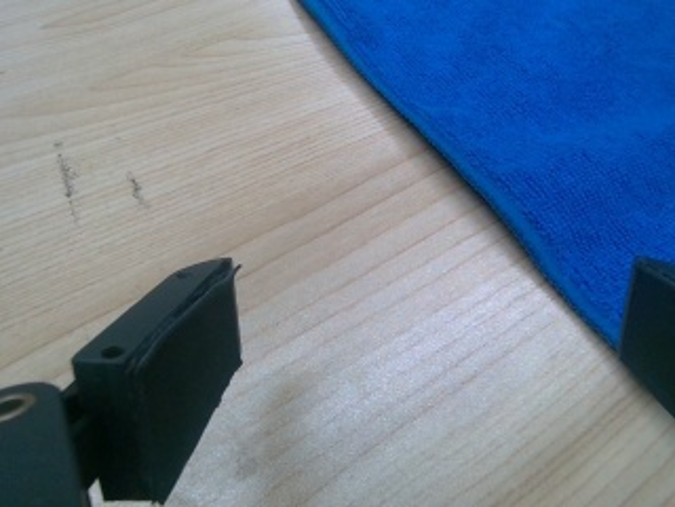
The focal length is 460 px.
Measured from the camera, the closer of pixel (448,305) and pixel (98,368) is pixel (98,368).
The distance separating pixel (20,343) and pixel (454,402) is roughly 12 cm.
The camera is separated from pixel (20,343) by 14 cm.
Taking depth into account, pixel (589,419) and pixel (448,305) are 5 cm apart.
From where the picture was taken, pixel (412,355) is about 13 cm away.
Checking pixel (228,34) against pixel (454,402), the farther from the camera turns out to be pixel (228,34).
